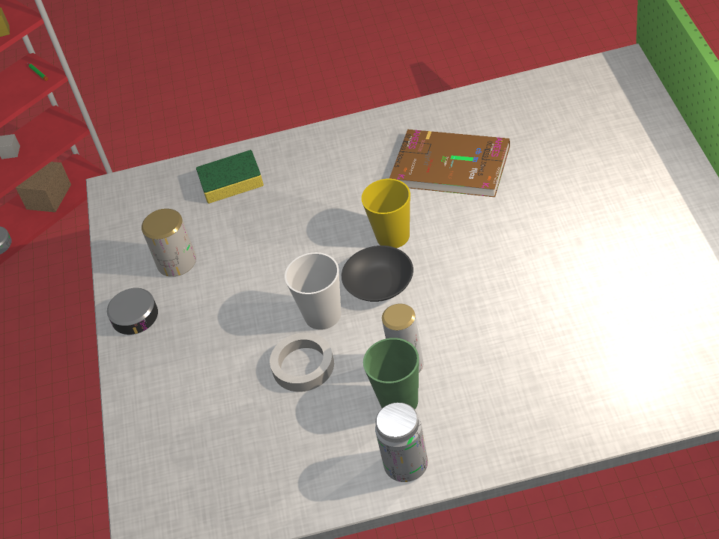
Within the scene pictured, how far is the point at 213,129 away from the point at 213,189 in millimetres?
1214

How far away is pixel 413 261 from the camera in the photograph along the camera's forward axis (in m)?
2.121

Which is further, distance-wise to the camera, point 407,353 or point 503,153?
point 503,153

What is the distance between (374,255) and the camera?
6.962ft

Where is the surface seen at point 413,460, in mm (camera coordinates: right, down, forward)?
(81, 284, 1783)

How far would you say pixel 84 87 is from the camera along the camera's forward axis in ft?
12.020

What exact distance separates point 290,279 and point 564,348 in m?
0.467

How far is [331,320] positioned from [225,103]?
1.627 meters

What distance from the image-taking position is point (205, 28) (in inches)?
148.59

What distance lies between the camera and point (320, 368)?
6.443 ft

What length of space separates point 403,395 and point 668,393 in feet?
1.357

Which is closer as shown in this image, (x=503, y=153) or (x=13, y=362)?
(x=503, y=153)

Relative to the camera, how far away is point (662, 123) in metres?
2.260

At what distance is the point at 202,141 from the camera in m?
3.421

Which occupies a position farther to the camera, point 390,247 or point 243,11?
point 243,11

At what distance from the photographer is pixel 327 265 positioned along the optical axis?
2022 mm

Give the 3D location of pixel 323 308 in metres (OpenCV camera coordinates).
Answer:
(-0.061, 0.066, 1.997)
